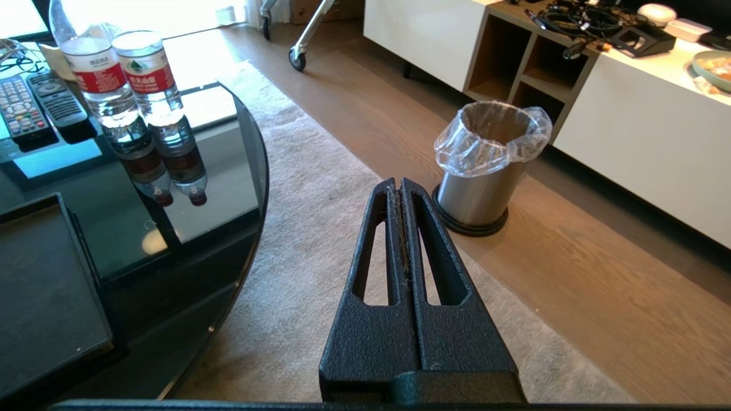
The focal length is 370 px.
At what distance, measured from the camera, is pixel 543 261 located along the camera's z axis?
1001mm

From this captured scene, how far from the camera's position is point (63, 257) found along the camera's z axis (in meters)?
0.416

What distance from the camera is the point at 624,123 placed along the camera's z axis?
978 mm

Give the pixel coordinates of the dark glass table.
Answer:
(217, 172)

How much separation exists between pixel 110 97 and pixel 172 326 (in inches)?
15.60

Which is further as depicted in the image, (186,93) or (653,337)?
(653,337)

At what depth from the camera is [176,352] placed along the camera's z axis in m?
0.351

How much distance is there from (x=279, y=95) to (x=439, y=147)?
33.45 inches

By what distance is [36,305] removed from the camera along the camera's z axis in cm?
37.5

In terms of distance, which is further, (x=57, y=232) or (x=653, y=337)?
(x=653, y=337)

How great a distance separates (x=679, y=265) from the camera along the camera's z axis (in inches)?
39.73

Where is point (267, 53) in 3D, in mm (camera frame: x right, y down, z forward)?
(-449, -731, 1712)

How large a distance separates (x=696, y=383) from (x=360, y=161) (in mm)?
1011

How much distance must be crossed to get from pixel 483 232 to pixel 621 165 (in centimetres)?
43.2

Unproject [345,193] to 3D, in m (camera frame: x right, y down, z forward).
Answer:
(-0.060, -0.055, 1.131)

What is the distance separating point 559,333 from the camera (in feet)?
2.826

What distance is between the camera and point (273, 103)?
4.751 feet

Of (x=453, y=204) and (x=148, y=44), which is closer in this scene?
(x=148, y=44)

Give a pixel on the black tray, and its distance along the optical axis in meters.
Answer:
[40,297], 0.381 meters
